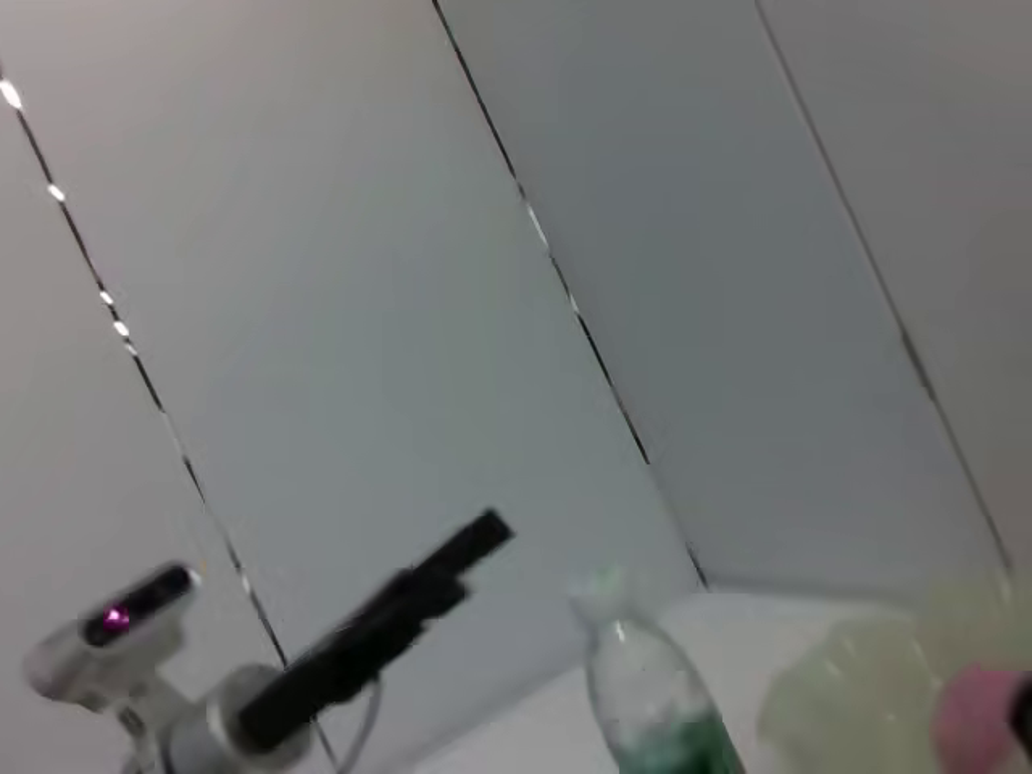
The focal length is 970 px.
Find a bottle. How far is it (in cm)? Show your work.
Position in the image: (645, 695)
Endpoints: (594, 713), (696, 669)
Span in the image = √((696 - 594)² + (713 - 669)²) = 111 px
Actual span ≈ 5.6 cm
Depth = focal length × actual span / span in the image = 970 × 5.6 / 111 = 48.9 cm
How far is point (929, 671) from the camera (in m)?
0.578
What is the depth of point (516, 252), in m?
0.982
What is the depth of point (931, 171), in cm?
56.8
